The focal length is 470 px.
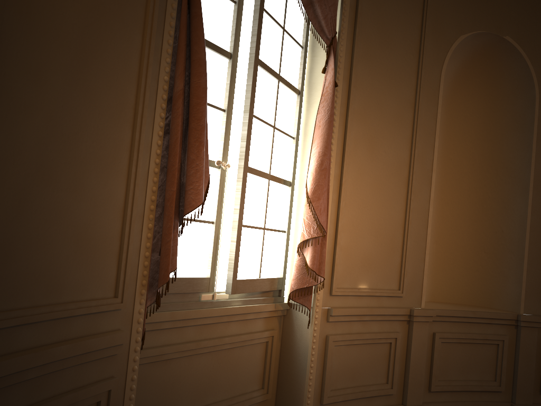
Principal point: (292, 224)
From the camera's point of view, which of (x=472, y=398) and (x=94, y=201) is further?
(x=472, y=398)

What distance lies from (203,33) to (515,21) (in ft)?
9.93

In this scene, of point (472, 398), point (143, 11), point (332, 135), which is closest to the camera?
point (143, 11)

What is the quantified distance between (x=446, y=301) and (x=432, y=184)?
3.90ft

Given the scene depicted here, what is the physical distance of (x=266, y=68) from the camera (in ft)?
9.03

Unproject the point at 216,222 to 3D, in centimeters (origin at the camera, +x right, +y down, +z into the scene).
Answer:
(-42, -1, 260)

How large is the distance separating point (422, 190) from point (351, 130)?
79 centimetres

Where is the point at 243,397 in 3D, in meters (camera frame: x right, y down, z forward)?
(-0.30, 1.05, 2.86)

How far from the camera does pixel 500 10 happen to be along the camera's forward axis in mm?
3838

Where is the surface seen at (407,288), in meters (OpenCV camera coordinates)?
(0.86, 0.48, 3.50)

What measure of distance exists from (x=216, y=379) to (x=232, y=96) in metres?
1.62

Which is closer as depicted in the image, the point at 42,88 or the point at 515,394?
the point at 42,88

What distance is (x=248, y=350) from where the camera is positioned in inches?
114

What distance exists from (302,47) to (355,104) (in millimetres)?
521

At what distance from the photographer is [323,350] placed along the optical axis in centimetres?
306

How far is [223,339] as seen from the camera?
105 inches

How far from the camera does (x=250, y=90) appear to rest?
261 centimetres

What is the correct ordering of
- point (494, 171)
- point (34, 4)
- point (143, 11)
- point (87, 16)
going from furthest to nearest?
point (494, 171), point (143, 11), point (87, 16), point (34, 4)

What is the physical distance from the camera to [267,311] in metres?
2.96

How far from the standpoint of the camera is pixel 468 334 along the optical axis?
3.68m

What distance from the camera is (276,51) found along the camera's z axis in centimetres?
286

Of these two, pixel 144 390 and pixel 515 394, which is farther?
pixel 515 394

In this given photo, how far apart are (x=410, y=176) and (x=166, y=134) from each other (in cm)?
201
